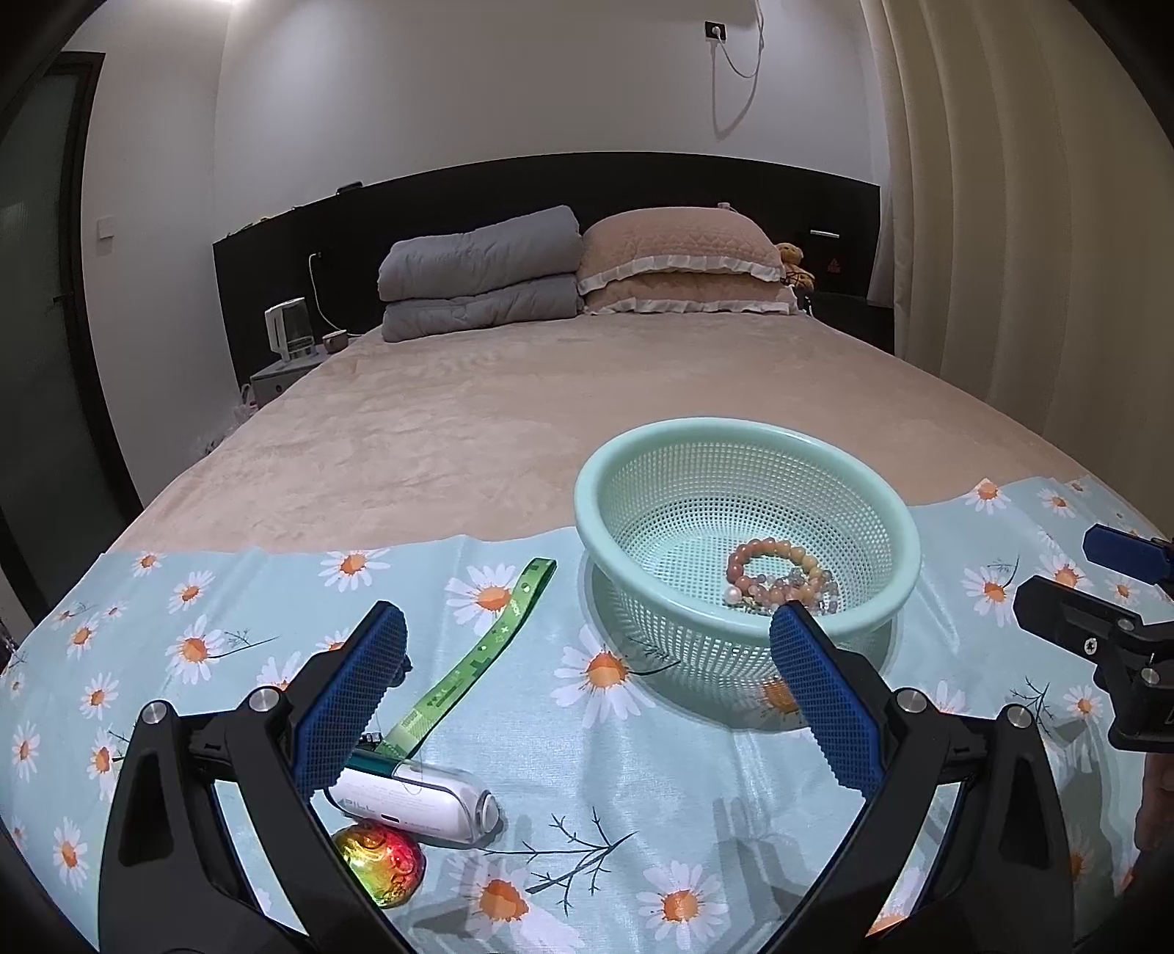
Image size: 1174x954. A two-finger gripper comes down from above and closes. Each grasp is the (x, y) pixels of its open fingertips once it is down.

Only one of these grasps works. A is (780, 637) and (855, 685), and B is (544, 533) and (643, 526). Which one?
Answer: B

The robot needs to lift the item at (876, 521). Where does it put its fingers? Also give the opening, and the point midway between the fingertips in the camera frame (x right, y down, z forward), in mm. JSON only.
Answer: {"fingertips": [[806, 626], [828, 701]], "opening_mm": 46, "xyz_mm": [108, 86, 179]}

